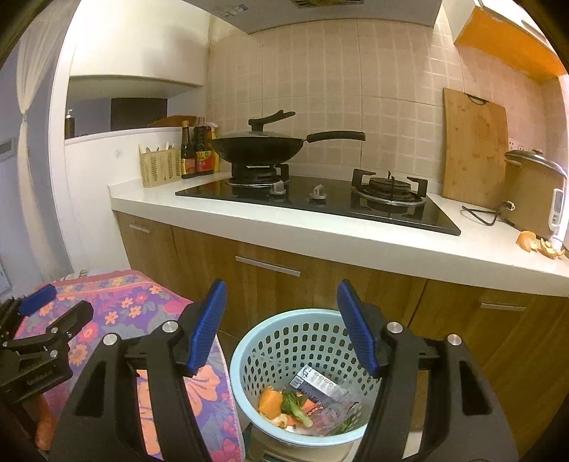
Q1. Compute the depth of the spot at pixel [360, 240] in camera coordinates. (Unit: millimeters)
A1. 320 millimetres.

Q2. What's the straight distance from the spot at pixel [360, 240] over to the spot at pixel [127, 184]? (Unit: millimeters)
A2. 867 millimetres.

Q3. Find the distance between the spot at pixel [201, 196] and the spot at pixel [185, 329]. (Unit: millimeters)
A3. 524 millimetres.

Q4. Give the depth of the spot at pixel [212, 317] relative to the camera. (Unit: millimeters)
A4. 93 millimetres.

